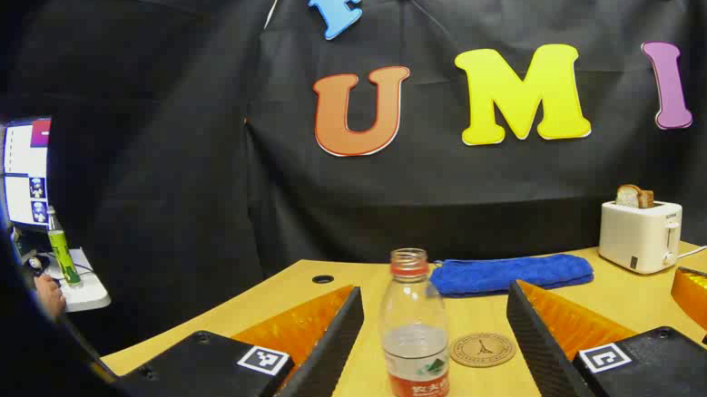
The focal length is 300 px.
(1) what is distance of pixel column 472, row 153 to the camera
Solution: The camera is 635 mm from pixel column 472, row 153.
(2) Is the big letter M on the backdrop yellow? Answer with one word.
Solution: Yes
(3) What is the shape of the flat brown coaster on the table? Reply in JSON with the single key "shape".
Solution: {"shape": "round"}
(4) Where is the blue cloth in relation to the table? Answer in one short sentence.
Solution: The blue cloth is on the table.
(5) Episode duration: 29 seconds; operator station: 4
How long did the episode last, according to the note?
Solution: 29 seconds
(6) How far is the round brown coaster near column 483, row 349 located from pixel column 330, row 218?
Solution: I'd say 585 mm.
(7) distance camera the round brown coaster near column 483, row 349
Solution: The round brown coaster near column 483, row 349 sits about 302 mm away.
